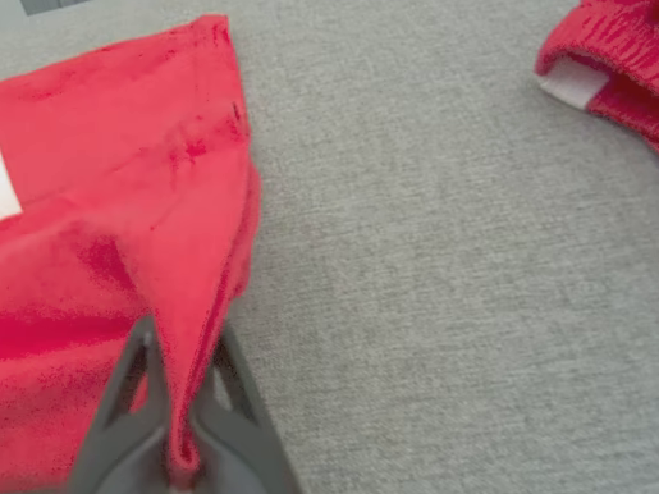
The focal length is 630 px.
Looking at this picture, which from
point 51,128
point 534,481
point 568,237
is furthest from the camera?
point 51,128

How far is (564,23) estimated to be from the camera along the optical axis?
22.1 centimetres

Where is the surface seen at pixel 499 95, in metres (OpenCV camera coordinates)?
(0.055, -0.051, 0.237)

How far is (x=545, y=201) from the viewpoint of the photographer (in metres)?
0.204

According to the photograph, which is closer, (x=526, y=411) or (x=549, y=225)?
(x=526, y=411)

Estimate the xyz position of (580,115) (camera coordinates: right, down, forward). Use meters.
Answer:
(0.076, -0.041, 0.227)

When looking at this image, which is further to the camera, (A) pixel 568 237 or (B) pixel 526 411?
(A) pixel 568 237

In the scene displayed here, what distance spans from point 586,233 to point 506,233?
2.0 cm

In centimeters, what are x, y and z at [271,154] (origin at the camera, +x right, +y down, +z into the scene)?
(-2.0, -3.2, 22.4)

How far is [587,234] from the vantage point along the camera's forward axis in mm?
195

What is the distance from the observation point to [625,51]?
0.684ft

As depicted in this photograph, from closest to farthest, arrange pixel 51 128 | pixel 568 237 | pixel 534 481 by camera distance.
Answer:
pixel 534 481 < pixel 568 237 < pixel 51 128

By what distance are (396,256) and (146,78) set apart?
0.131 meters

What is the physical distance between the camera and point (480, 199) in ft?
0.671

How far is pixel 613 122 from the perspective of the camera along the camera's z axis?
8.84 inches

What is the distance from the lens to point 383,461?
0.504ft

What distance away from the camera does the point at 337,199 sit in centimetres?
20.7

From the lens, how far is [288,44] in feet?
0.897

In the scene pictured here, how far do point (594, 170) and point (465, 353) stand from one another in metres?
0.075

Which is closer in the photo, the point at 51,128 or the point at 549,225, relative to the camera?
the point at 549,225

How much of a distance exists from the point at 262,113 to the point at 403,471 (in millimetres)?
141

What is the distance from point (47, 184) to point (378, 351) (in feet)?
0.399
